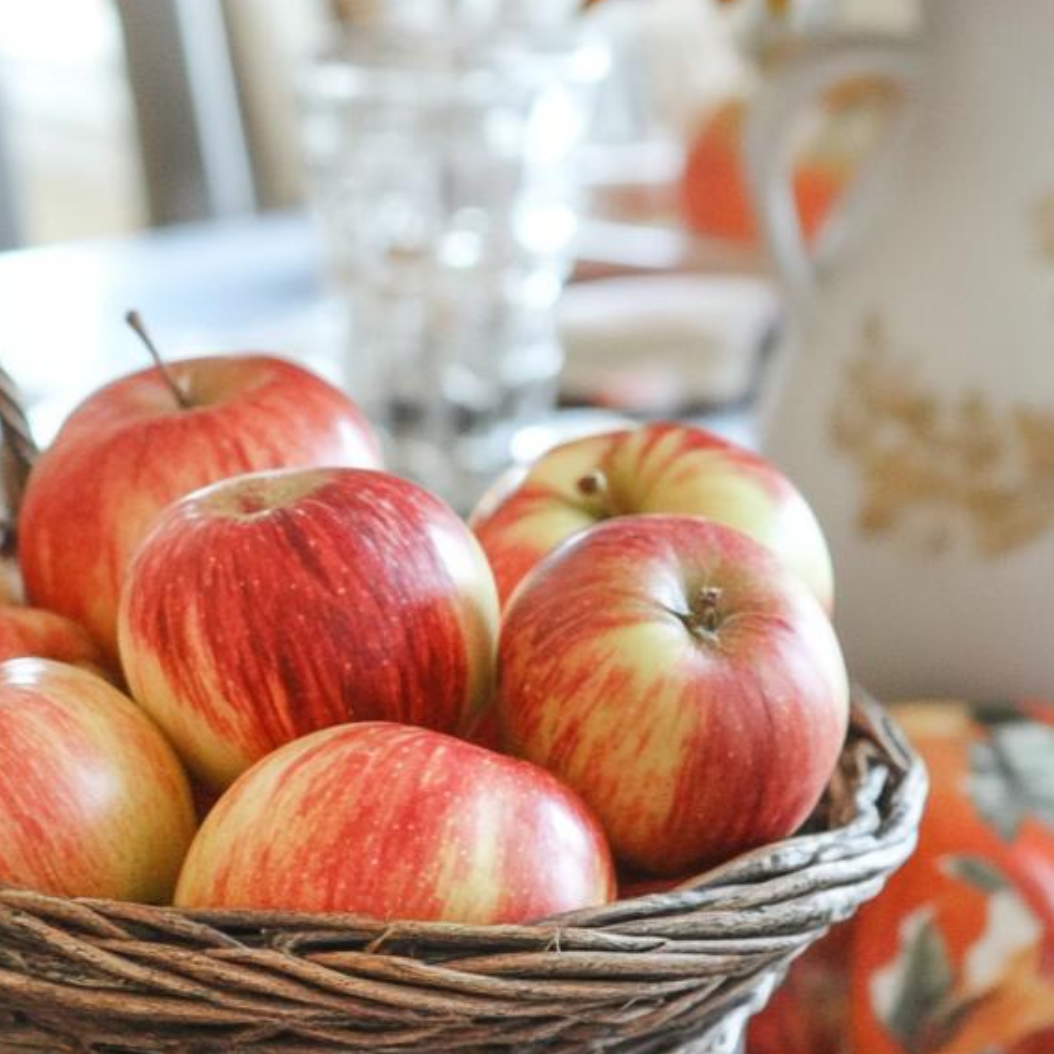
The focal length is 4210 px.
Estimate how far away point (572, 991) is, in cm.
67.1
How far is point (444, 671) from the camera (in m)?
0.764
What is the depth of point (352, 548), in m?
0.748
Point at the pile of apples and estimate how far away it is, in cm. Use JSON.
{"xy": [282, 656], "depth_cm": 74.6}
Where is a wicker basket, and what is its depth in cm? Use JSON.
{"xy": [151, 1010], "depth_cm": 66.7}
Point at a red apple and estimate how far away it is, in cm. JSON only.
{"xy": [395, 831], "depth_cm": 70.4}
